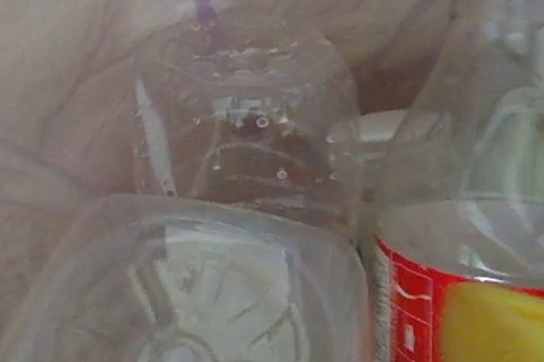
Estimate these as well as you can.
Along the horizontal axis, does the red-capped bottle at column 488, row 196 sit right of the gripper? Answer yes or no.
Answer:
Yes.
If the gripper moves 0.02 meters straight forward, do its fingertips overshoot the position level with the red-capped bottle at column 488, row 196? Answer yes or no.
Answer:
No.
